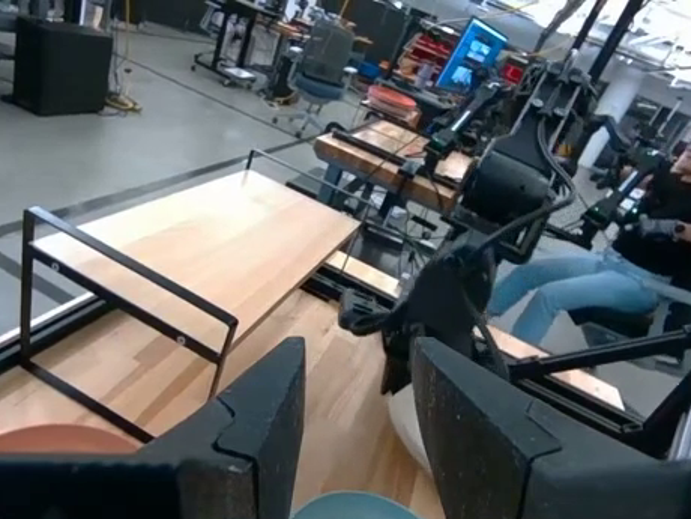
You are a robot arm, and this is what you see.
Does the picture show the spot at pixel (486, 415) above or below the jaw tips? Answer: below
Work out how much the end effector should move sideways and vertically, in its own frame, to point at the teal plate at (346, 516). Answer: 12 mm right, 313 mm down
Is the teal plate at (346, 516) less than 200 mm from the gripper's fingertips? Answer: no
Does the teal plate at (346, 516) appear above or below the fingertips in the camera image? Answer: below
